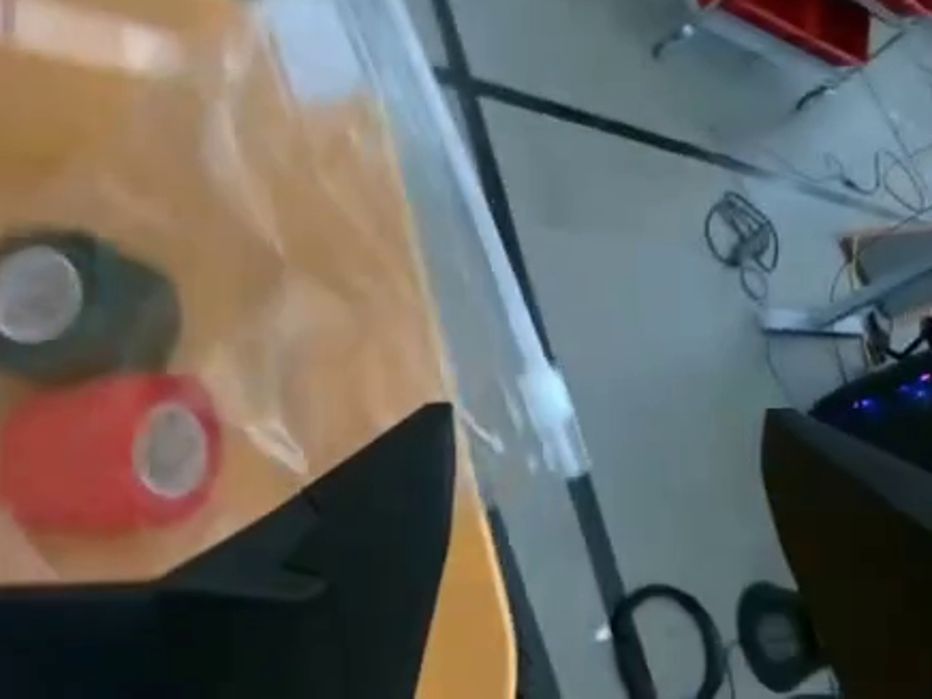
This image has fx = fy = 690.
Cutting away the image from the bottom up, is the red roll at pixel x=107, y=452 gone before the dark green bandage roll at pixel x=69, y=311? yes
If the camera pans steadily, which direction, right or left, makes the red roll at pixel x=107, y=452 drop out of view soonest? right
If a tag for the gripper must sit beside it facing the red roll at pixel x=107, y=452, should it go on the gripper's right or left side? left
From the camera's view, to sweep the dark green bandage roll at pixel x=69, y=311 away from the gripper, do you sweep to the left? yes
